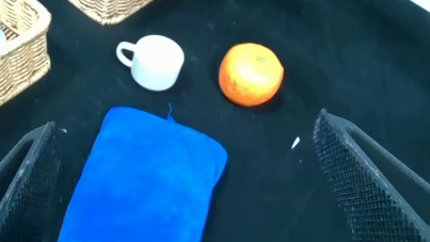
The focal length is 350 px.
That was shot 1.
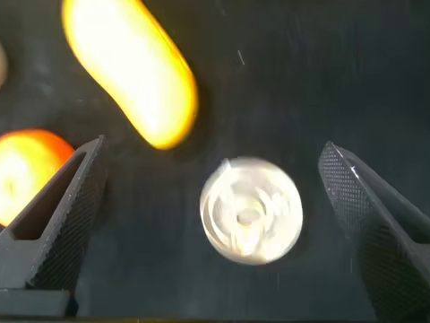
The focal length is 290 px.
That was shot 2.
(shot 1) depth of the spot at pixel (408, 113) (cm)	53.5
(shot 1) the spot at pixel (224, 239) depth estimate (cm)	32.3
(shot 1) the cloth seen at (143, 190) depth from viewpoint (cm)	28.7
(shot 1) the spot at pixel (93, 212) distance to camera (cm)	26.0
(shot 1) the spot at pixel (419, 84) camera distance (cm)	58.7
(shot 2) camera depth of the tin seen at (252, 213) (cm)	19.2
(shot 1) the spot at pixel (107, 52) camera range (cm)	40.5
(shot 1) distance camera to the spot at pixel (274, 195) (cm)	37.2
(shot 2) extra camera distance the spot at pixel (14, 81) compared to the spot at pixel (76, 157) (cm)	11.7
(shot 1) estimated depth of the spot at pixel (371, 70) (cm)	56.6
